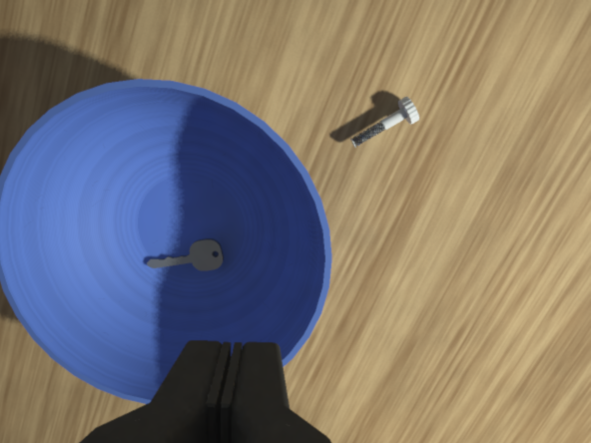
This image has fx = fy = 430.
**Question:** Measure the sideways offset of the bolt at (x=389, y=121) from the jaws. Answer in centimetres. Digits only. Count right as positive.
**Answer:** +6.8

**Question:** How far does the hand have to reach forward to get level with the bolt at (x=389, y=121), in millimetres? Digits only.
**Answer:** 152

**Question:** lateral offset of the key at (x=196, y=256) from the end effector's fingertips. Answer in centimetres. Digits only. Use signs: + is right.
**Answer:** -4.0

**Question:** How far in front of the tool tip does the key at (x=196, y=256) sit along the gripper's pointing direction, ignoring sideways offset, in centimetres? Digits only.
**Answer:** 15.9

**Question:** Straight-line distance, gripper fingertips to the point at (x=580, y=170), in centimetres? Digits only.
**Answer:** 24.2

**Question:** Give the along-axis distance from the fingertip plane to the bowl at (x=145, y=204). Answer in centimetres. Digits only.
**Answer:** 16.3

